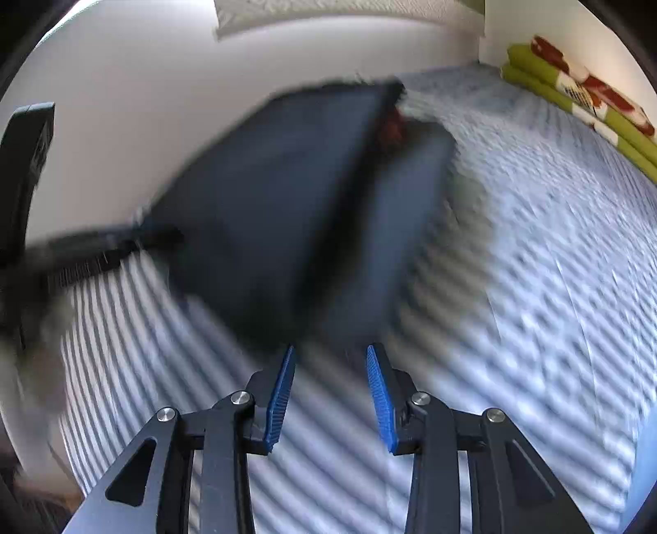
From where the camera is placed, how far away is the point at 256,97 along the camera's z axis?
1.364 ft

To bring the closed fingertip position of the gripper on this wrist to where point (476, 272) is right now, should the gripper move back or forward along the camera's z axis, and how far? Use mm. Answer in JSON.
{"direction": "forward", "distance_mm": 41}

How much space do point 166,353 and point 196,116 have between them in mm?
435

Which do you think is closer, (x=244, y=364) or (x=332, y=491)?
(x=332, y=491)

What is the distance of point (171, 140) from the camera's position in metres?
0.344

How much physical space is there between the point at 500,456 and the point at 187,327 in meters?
0.211

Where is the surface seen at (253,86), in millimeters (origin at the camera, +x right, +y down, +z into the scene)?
(-161, -417, 389)

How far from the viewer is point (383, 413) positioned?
0.240ft

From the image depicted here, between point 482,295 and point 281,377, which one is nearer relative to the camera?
point 281,377

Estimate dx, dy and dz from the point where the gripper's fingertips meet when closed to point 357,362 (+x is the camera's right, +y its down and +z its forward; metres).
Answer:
(0.015, 0.009, 0.022)

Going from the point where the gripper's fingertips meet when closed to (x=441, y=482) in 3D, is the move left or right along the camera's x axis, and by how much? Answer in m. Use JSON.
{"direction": "right", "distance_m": 0.023}

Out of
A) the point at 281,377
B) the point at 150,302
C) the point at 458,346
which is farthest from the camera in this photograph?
the point at 150,302

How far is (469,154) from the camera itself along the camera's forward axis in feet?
0.832

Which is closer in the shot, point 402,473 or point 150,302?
point 402,473

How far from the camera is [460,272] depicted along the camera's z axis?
0.172m

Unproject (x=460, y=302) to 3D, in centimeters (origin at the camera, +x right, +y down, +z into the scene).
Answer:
(8.9, 1.0, 16.0)

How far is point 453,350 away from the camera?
14.5 cm

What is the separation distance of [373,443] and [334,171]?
0.549 feet

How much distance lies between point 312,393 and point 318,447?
34 millimetres

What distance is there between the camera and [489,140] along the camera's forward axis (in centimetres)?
27.3

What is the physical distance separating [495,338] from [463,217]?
11.2 centimetres

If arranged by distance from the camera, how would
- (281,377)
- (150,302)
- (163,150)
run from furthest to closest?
(163,150) → (150,302) → (281,377)

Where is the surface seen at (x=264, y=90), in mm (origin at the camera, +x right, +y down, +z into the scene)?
(-145, -423, 414)

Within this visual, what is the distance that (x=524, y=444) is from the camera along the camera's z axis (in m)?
0.045

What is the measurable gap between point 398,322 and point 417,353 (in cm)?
2.4

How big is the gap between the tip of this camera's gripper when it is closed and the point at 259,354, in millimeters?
60

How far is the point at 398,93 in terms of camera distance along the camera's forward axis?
0.185 metres
